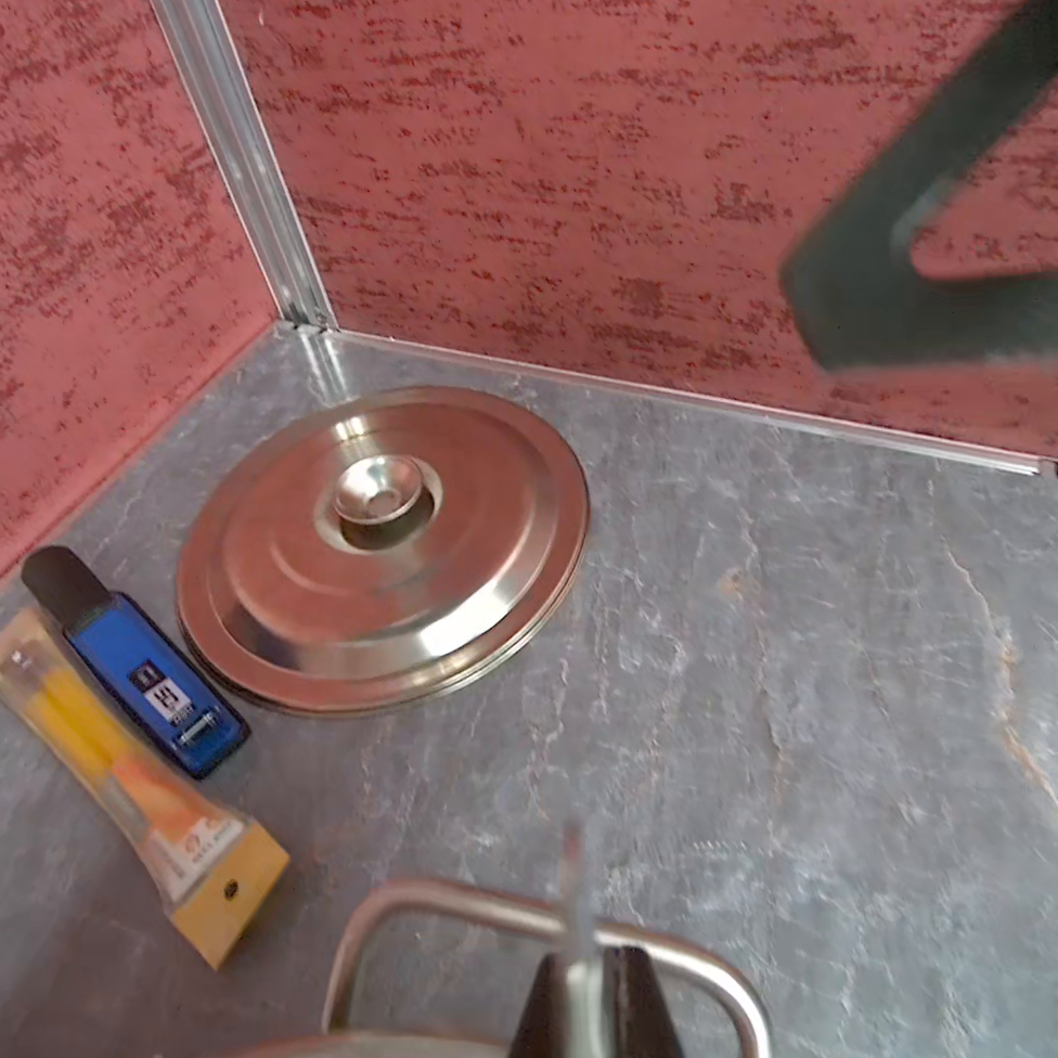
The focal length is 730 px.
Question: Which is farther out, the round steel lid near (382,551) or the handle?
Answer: The round steel lid.

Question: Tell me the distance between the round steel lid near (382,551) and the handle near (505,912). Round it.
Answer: 31 centimeters.

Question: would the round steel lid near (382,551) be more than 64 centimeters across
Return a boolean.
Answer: False

